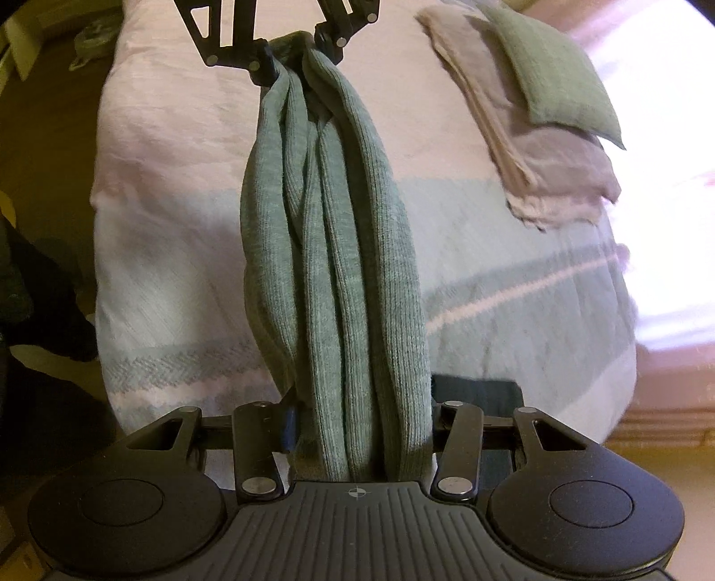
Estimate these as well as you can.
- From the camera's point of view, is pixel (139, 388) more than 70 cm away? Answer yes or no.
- No.
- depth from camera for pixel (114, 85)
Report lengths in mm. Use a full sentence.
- From the viewpoint of this photo, pixel (114, 85) is 342 mm away.
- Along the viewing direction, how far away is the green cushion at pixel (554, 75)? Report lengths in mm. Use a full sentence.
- The green cushion at pixel (554, 75) sits 555 mm from the camera.
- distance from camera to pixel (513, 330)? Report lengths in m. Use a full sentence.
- Pixel (513, 330) sits 0.634 m from the camera.
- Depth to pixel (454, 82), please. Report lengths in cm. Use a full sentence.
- Seen from the camera, pixel (454, 82) lies at a depth of 72.8 cm.
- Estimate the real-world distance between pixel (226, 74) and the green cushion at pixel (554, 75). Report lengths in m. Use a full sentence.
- The distance separating pixel (226, 74) and the green cushion at pixel (554, 75) is roughly 0.751 m.
